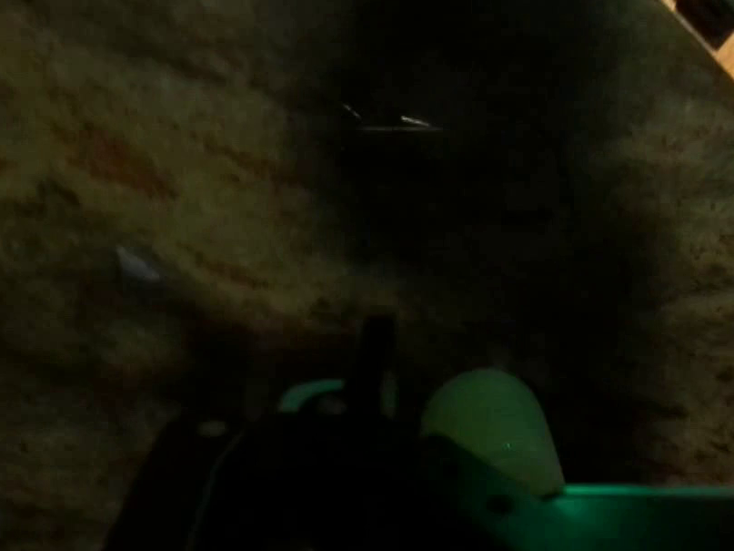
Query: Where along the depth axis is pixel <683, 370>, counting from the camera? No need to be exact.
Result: roughly 38 cm
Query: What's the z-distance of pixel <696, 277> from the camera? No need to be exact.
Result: roughly 37 cm
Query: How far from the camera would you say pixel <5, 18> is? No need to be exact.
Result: roughly 35 cm
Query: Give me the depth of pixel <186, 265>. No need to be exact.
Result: roughly 37 cm
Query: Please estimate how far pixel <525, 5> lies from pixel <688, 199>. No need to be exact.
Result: roughly 14 cm
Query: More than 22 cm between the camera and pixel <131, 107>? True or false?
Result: true
